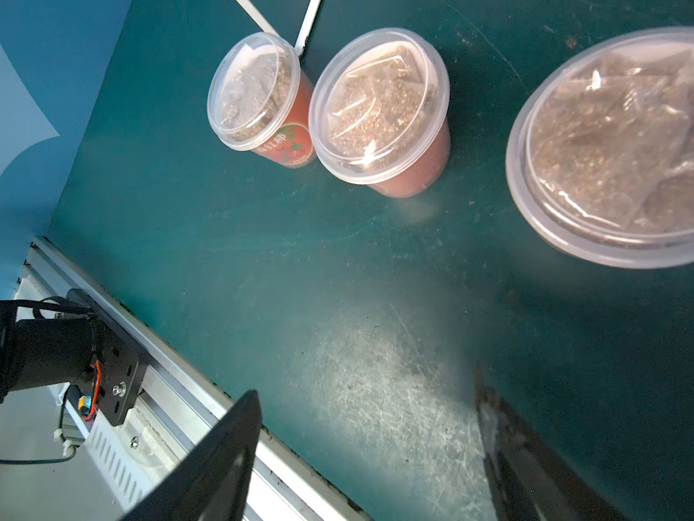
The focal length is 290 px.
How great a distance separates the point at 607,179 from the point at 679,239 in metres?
0.03

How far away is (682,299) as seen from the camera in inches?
5.01

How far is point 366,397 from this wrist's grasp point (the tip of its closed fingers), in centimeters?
10.4

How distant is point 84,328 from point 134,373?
93 mm

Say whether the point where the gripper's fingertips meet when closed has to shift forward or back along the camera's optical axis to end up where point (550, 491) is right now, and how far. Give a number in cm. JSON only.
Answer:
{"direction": "back", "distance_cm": 3.3}

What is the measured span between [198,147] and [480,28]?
299 mm

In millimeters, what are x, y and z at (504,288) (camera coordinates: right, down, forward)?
(91, 14, 164)

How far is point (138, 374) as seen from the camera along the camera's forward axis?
0.31 meters

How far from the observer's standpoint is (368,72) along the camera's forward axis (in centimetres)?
16.4

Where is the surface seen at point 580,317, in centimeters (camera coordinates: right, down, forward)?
(12.0, 2.7, 14.5)

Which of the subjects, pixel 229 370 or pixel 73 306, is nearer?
pixel 229 370

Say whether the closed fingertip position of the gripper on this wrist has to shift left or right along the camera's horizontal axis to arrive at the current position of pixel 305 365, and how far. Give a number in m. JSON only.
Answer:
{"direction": "left", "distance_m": 0.036}

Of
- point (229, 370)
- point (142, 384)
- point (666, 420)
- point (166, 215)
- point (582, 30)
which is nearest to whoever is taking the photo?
point (666, 420)

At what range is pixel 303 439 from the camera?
0.21m

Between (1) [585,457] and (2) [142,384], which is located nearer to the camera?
(1) [585,457]

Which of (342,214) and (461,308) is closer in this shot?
(461,308)

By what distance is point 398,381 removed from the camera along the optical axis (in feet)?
0.61

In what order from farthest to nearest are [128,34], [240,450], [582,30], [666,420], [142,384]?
[128,34]
[142,384]
[582,30]
[666,420]
[240,450]

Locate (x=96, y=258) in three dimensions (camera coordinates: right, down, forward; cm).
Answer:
(-33.3, -0.4, 40.9)

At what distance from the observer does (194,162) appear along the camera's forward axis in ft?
1.10

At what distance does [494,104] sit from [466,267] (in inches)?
4.00

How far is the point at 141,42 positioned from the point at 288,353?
529 mm

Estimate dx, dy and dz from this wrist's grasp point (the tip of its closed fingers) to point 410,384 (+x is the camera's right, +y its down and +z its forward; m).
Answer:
(0.034, 0.025, 0.085)

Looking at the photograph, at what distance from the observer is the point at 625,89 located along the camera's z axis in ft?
0.34

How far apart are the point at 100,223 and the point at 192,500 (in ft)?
1.57

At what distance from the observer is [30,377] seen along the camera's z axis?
0.31 m

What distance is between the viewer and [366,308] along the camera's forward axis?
8.04 inches
